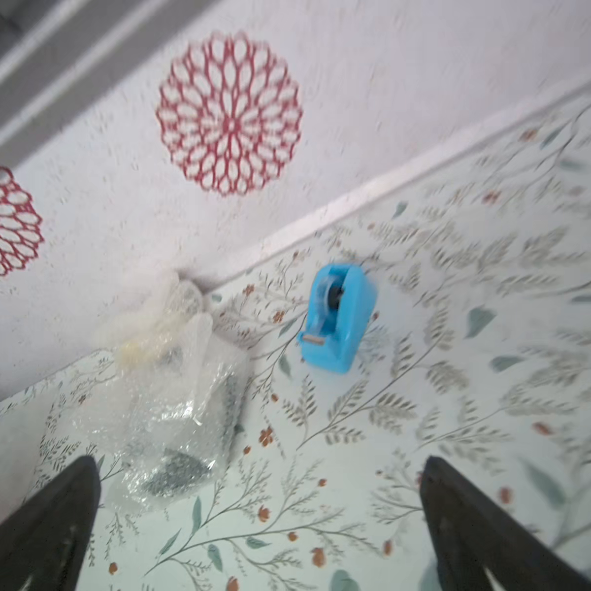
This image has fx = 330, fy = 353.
1. With the gripper opened to 1.8in, will the blue tape dispenser fit between the fingers? Write 1 for yes and 0 for no.
0
